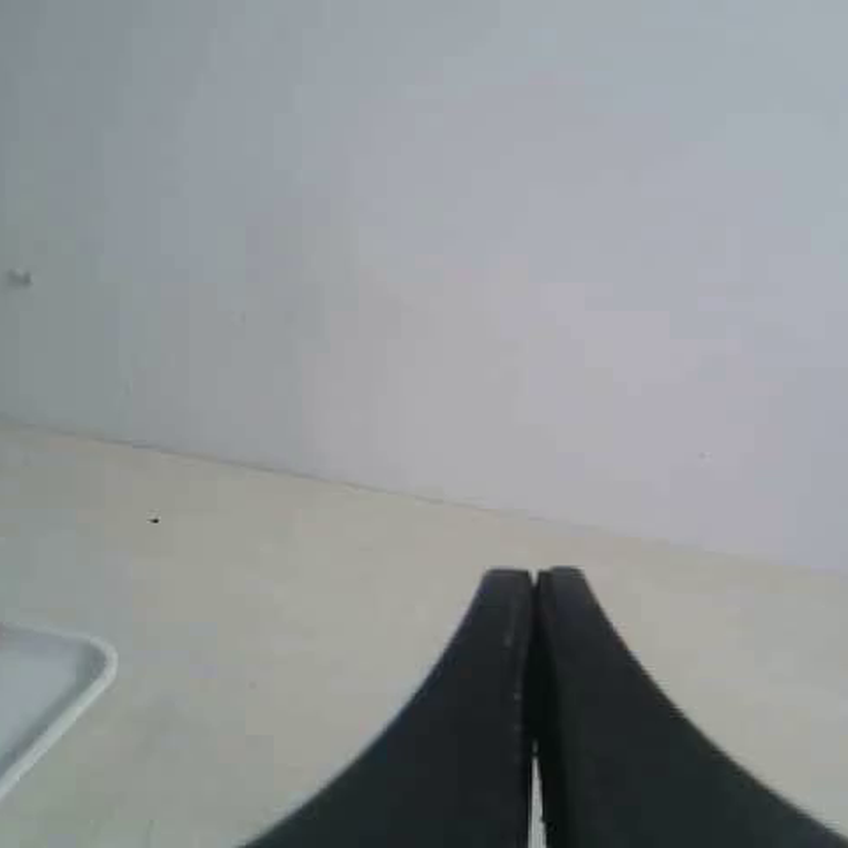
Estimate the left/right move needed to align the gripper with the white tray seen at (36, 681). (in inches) Left: 9.3 inches
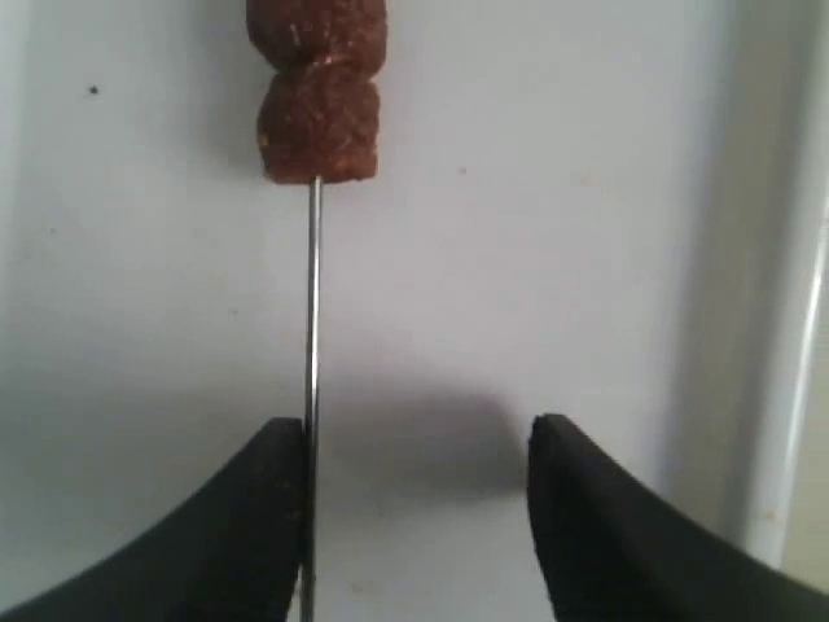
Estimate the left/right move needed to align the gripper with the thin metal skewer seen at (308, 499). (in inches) Left: 0.8 inches
